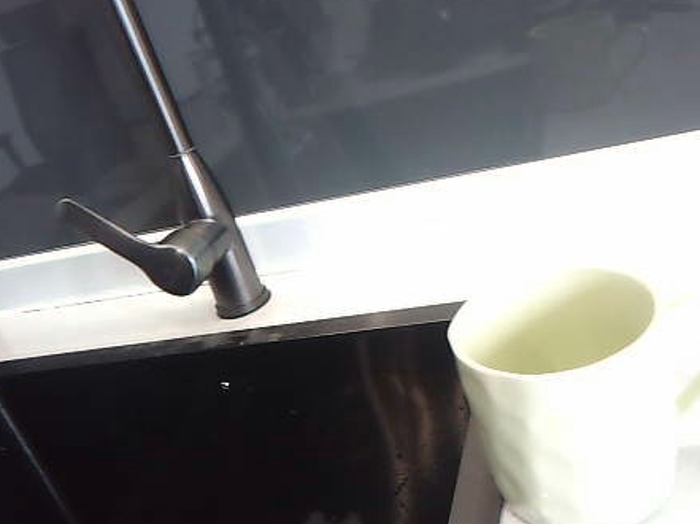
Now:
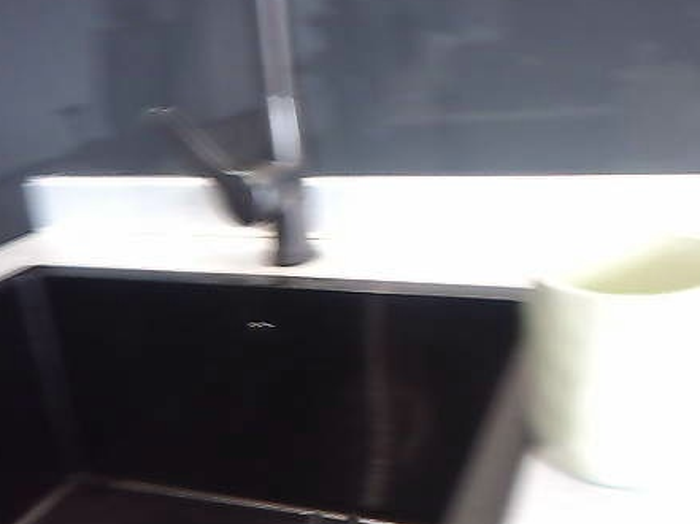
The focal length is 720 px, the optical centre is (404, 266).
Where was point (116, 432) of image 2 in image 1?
[117, 506]
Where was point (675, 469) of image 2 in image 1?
[642, 508]
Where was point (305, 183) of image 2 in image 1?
[241, 227]
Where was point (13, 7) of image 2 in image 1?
out of view
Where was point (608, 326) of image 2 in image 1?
[545, 403]
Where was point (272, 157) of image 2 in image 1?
[200, 213]
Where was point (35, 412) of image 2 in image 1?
[33, 506]
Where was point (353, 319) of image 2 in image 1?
[317, 363]
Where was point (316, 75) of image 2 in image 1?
[226, 111]
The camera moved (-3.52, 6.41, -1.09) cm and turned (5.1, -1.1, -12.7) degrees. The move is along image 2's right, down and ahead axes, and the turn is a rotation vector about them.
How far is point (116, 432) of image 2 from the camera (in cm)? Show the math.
Match in image 1: (117, 506)
Lens distortion: small
Corrected for the turn = (117, 506) rotated by (-5.1, 1.1, 12.7) degrees = (71, 507)
Shift in y = 507 − 432 = 75 px
Pixels from centre = 507 − 266 = 241 px
Depth = (focal length × move down − pixels from centre × move ahead) / shift = (720 × 6.41 − 241 × (-1.09)) / 75 = (4615.2 − (-262.69)) / 75 = 4877.89 / 75 = 65.0 cm
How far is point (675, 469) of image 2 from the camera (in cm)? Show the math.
Match in image 1: (642, 508)
Lens distortion: small
Corrected for the turn = (642, 508) rotated by (-5.1, 1.1, 12.7) degrees = (598, 634)
Shift in y = 634 − 469 = 165 px
Pixels from centre = 634 − 266 = 368 px
Depth = (focal length × move down − pixels from centre × move ahead) / shift = (720 × 6.41 − 368 × (-1.09)) / 165 = (4615.2 − (-401.12)) / 165 = 5016.32 / 165 = 30.4 cm
